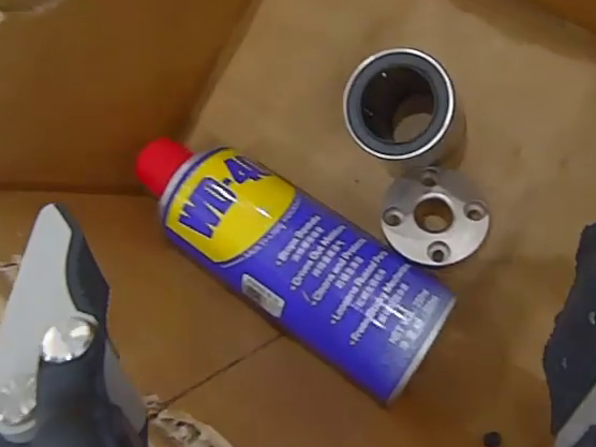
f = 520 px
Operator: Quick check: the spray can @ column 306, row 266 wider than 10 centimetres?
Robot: no
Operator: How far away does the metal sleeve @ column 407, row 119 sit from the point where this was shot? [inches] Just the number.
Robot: 11.4
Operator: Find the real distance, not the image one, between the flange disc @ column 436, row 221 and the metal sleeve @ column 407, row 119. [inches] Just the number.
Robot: 2.4
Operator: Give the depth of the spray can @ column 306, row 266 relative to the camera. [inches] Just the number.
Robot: 9.7
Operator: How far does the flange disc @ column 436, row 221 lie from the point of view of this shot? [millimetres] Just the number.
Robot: 275
